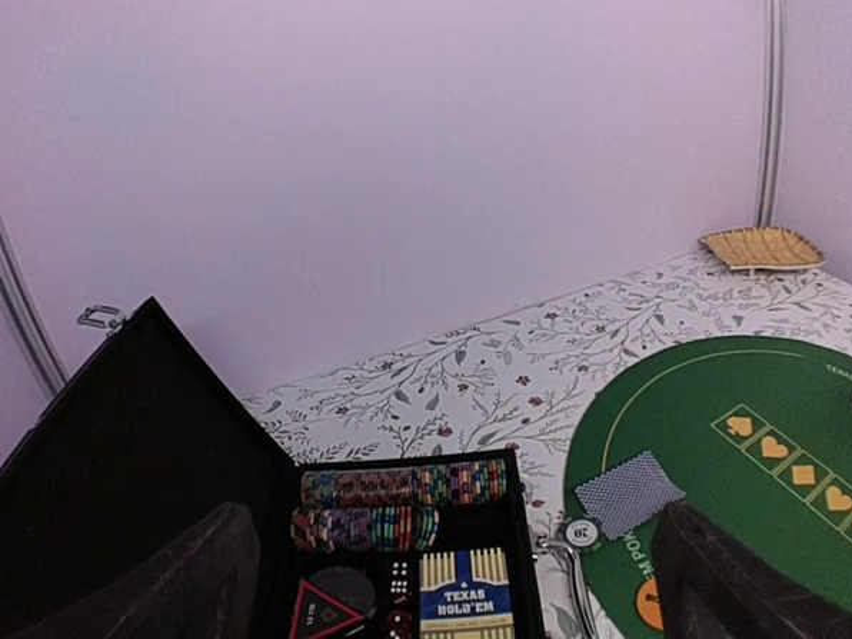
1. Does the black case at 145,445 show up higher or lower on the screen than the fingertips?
higher
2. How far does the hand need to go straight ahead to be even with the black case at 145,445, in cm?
14.4 cm
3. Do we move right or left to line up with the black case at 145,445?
left
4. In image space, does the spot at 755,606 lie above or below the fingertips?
below
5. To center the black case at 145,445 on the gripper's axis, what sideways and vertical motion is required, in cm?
21.5 cm left / 13.1 cm down
